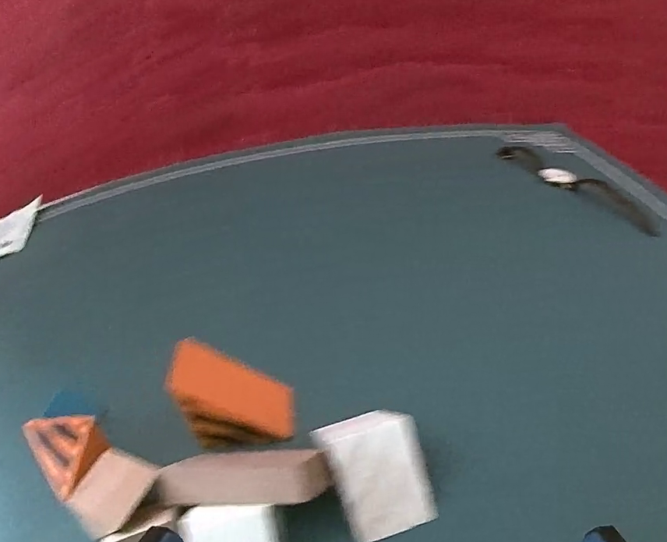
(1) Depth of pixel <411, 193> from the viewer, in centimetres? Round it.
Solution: 38
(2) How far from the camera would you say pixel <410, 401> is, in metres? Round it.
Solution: 0.20
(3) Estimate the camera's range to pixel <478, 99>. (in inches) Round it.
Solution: 21
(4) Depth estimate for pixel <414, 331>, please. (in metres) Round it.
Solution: 0.24
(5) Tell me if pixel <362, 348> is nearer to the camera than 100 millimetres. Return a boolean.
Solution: False
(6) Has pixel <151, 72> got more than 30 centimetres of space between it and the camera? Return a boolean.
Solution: True
